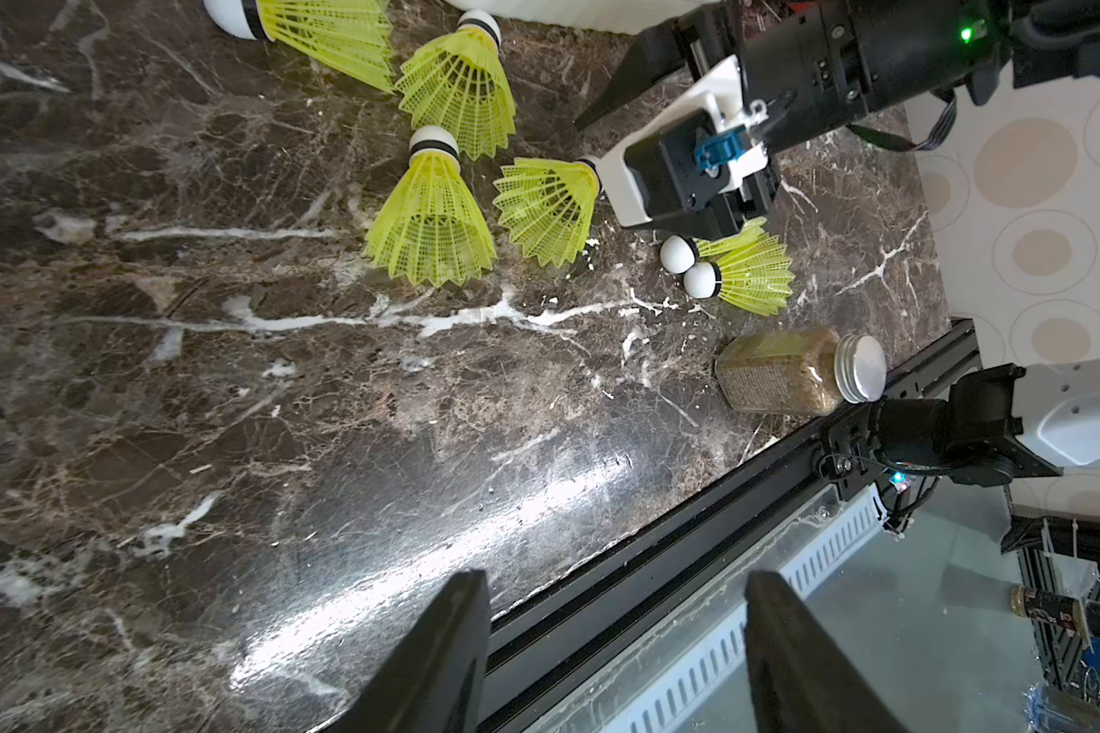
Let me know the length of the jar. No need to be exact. 12 cm
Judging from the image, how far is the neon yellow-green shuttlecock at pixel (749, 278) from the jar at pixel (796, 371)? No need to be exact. 8 cm
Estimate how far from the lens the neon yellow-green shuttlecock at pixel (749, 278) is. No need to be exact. 37 cm
